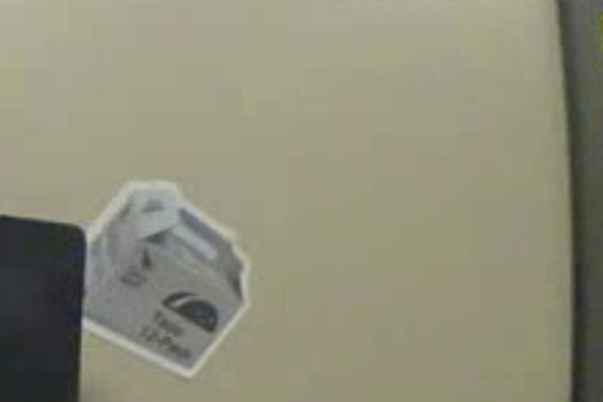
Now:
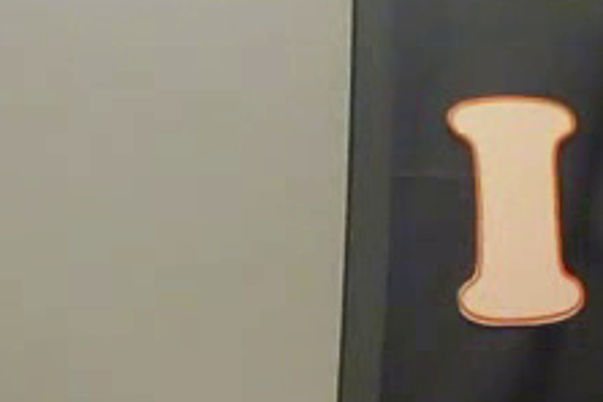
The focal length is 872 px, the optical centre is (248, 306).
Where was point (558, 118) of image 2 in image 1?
out of view
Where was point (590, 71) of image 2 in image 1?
out of view
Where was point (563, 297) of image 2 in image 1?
out of view
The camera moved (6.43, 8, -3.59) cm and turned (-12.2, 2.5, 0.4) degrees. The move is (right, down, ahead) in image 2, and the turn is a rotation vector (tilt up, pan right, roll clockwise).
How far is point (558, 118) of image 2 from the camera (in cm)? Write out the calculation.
Same point in image 1: out of view, so can't triangulate
Depth ≈ 99.6 cm
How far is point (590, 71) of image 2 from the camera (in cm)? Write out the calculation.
Same point in image 1: out of view, so can't triangulate
Depth ≈ 99.5 cm
